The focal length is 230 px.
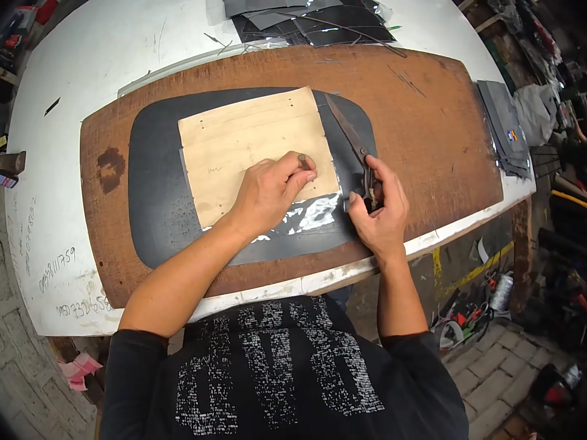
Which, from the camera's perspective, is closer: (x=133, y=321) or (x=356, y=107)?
(x=133, y=321)

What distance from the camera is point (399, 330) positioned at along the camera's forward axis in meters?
0.316

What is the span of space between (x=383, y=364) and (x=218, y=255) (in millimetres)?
248

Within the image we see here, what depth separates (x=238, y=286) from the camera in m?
0.336

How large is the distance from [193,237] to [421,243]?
0.410m

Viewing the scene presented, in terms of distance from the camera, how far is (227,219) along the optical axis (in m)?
0.284

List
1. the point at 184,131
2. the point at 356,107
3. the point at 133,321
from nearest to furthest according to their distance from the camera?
the point at 133,321
the point at 184,131
the point at 356,107

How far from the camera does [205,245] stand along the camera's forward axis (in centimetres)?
27.0

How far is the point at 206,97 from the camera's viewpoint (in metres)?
0.310

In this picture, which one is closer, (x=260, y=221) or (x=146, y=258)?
(x=260, y=221)

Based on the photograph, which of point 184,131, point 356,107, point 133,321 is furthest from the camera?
point 356,107

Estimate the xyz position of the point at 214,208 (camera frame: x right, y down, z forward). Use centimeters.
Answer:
(-11.6, -1.7, 31.9)

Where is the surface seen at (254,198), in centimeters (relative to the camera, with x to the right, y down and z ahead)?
(-4.6, -2.5, 26.3)

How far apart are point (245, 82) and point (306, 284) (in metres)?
0.355

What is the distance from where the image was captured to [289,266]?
34.4 centimetres

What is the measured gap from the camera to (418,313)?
0.317 meters

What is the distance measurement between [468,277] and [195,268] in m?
1.814

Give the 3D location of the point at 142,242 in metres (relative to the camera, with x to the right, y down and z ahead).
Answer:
(-0.244, 0.036, 0.307)

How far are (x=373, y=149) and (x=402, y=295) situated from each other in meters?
0.242

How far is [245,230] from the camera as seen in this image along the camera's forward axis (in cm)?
27.7

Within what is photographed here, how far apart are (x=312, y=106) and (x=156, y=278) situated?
1.091 feet

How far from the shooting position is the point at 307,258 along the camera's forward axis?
1.133 feet
